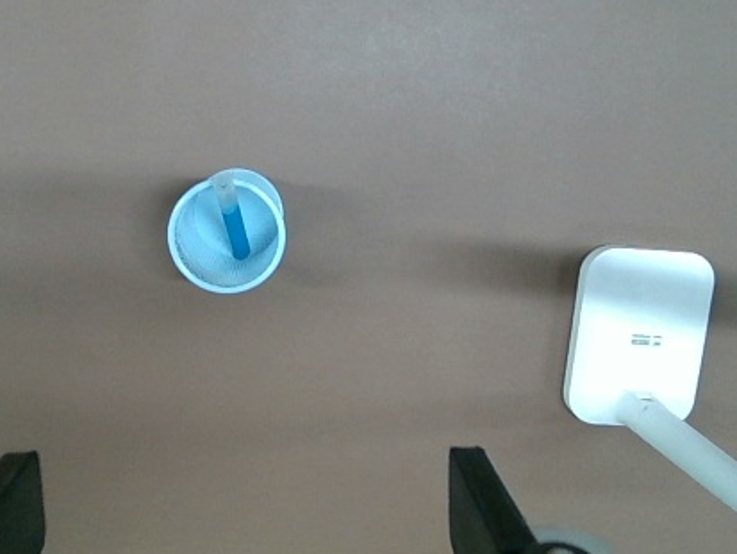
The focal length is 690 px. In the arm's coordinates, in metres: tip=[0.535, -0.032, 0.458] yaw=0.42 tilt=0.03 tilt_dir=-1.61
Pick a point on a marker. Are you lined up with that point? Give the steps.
Marker: pixel (236, 229)
Where the gripper would land: (278, 218)
Error right in the image: about -0.039 m
Error up in the image: about -0.020 m
Image right, in the arm's axes = (cos(yaw), sin(yaw)) = (cos(0.42), sin(0.42)) = (0.913, 0.408)
Image up, in the arm's axes = (-sin(yaw), cos(yaw)) = (-0.408, 0.913)
Move = error right * image right + error up * image up = -0.039 * (0.913, 0.408) + (-0.020) * (-0.408, 0.913) = (-0.027, -0.034) m
Target = tip + move = (0.535, -0.032) + (-0.027, -0.034) = (0.508, -0.066) m
Length of the move = sqrt((-0.027)^2 + (-0.034)^2) = 0.043 m
Lined up (within 0.02 m)? 0.043 >= 0.02, so no
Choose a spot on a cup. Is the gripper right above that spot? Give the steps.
Cup: pixel (195, 245)
Where the gripper would land: (278, 218)
Error right in the image: about -0.073 m
Error up in the image: about -0.031 m
Image right, in the arm's axes = (cos(yaw), sin(yaw)) = (cos(0.42), sin(0.42)) = (0.913, 0.408)
Image up, in the arm's axes = (-sin(yaw), cos(yaw)) = (-0.408, 0.913)
Move = error right * image right + error up * image up = -0.073 * (0.913, 0.408) + (-0.031) * (-0.408, 0.913) = (-0.054, -0.058) m
Target = tip + move = (0.535, -0.032) + (-0.054, -0.058) = (0.481, -0.090) m
Length of the move = sqrt((-0.054)^2 + (-0.058)^2) = 0.079 m
Lined up (within 0.02 m)? 0.079 >= 0.02, so no
